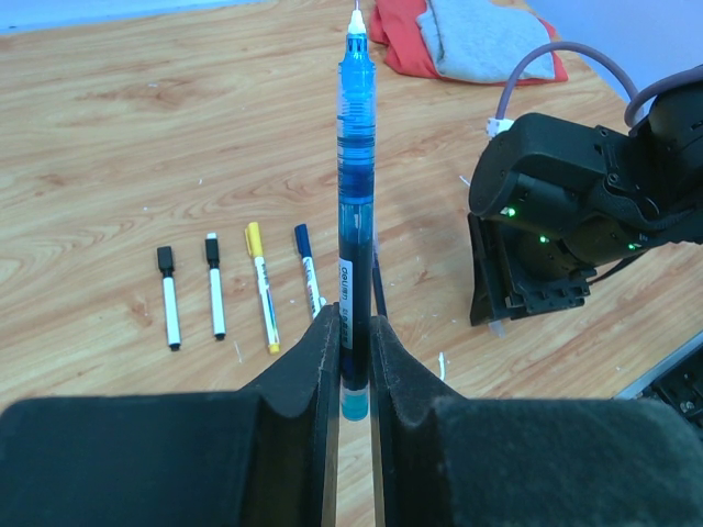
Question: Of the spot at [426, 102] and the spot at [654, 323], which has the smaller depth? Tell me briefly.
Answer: The nearer one is the spot at [654, 323].

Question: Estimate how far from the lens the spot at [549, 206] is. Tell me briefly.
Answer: I'd say 10.2 inches.

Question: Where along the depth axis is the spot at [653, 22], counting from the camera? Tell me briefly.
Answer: The depth is 26.8 inches.

